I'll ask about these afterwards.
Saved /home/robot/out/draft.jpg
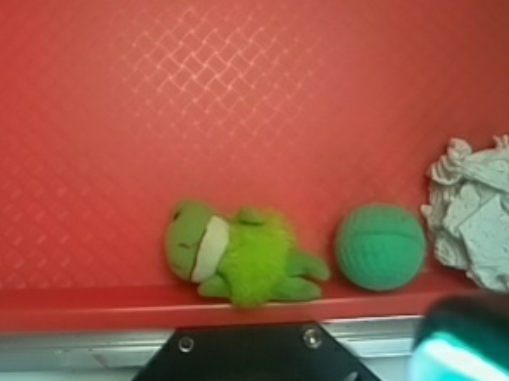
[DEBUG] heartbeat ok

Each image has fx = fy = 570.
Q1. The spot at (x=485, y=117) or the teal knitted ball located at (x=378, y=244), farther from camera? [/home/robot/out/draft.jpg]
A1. the spot at (x=485, y=117)

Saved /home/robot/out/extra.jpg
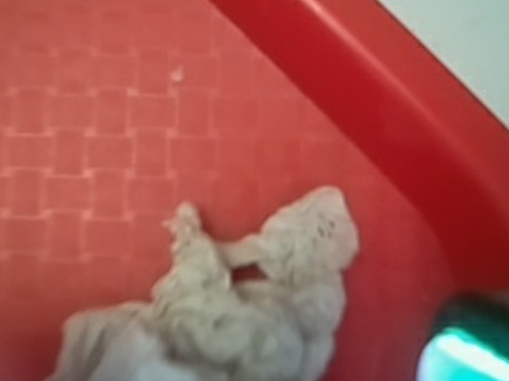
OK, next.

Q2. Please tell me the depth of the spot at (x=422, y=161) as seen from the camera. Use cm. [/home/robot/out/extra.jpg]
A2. 10.3 centimetres

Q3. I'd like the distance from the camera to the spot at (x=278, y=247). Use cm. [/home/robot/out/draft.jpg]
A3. 25.6 centimetres

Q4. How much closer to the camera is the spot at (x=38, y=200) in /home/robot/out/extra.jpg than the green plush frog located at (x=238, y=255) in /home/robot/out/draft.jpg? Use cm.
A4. 14.3 centimetres

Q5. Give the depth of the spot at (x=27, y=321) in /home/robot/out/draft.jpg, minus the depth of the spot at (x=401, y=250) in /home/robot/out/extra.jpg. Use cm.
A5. 14.5 centimetres

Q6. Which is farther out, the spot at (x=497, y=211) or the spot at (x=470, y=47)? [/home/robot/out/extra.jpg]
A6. the spot at (x=470, y=47)

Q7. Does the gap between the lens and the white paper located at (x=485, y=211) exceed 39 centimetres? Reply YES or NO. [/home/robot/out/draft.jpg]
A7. NO

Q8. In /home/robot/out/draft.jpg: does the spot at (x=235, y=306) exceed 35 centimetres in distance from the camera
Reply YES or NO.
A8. NO

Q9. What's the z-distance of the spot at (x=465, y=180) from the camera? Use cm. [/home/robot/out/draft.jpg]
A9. 26.8 centimetres

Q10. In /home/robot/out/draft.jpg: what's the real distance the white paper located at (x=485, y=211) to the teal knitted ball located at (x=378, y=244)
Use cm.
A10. 5.0 centimetres

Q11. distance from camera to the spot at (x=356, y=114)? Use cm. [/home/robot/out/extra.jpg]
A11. 10.7 centimetres

